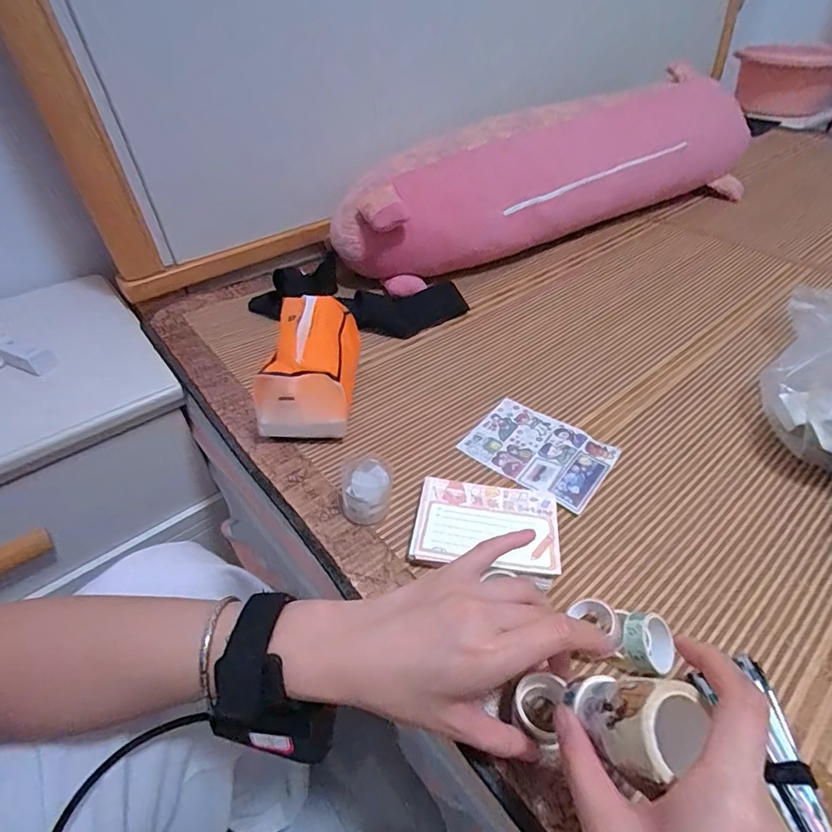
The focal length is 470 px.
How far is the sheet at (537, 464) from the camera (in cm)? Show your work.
Edge pixels: (480, 420), (600, 483)
Actual span ≈ 14.0 cm
Span in the image = √((600 - 480)² + (483 - 420)²) = 136 px
Distance = focal length × actual span / span in the image = 470 × 14.0 / 136 = 48.4 cm
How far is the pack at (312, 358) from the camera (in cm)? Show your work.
Edge pixels: (306, 295), (306, 439)
Actual span ≈ 15.2 cm
Span in the image = 439 - 295 = 144 px
Distance = focal length × actual span / span in the image = 470 × 15.2 / 144 = 49.6 cm
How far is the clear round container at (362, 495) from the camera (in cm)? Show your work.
Edge pixels: (366, 456), (366, 526)
Actual span ≈ 6.0 cm
Span in the image = 526 - 456 = 70 px
Distance = focal length × actual span / span in the image = 470 × 6.0 / 70 = 40.3 cm
